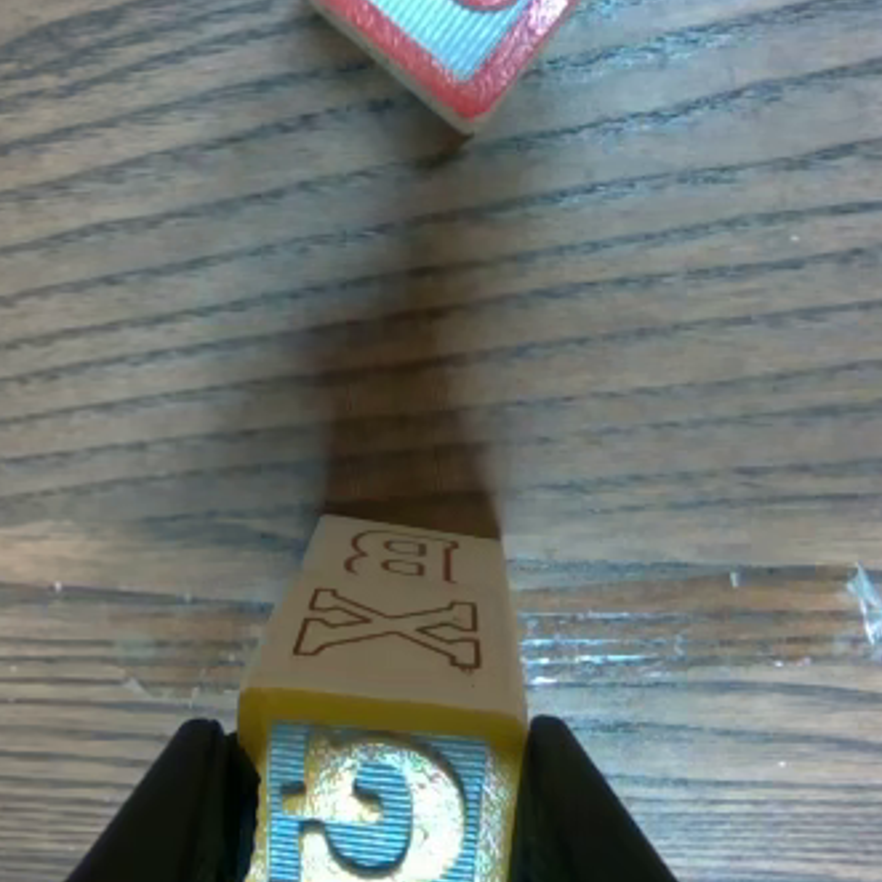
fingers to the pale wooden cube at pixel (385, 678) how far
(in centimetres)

1.2 centimetres

